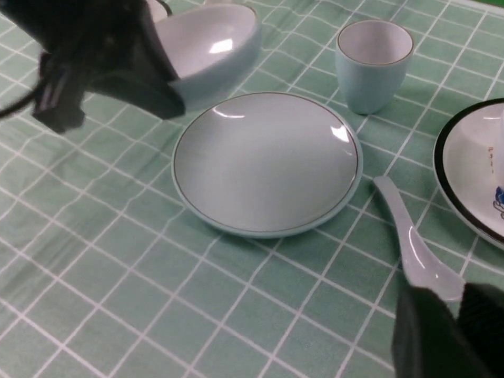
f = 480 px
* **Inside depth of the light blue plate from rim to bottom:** 1.3 cm
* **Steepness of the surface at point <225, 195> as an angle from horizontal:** 10°
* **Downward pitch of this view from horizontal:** 52°
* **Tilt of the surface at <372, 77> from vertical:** 13°
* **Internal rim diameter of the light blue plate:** 16.1 cm
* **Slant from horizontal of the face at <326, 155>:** 13°
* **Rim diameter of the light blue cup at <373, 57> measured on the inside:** 6.7 cm
